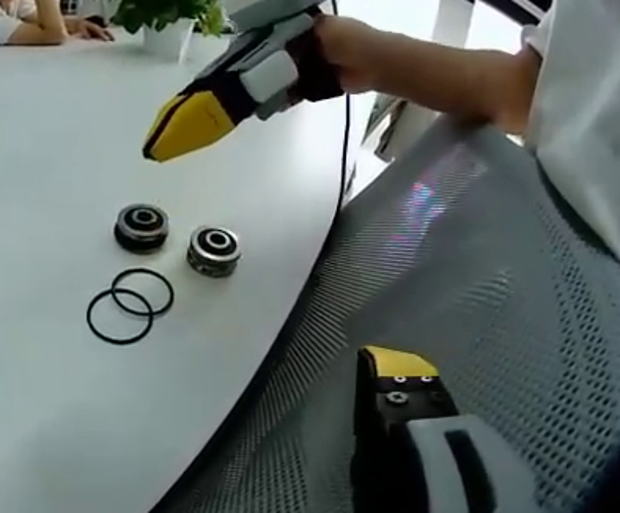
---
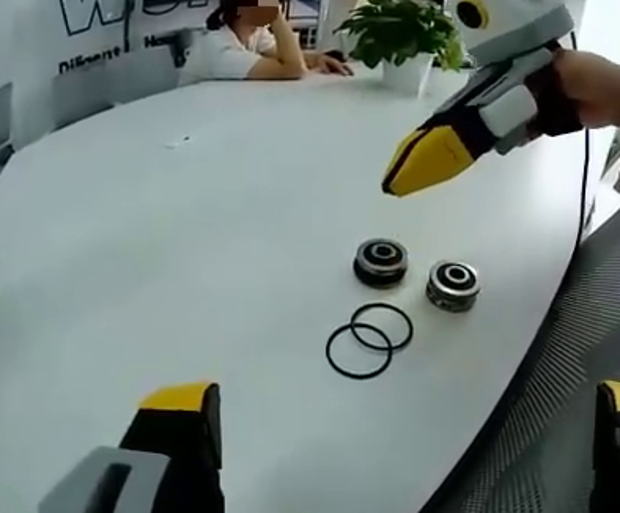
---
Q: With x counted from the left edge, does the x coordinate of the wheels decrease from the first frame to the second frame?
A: no
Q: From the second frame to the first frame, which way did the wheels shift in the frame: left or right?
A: left
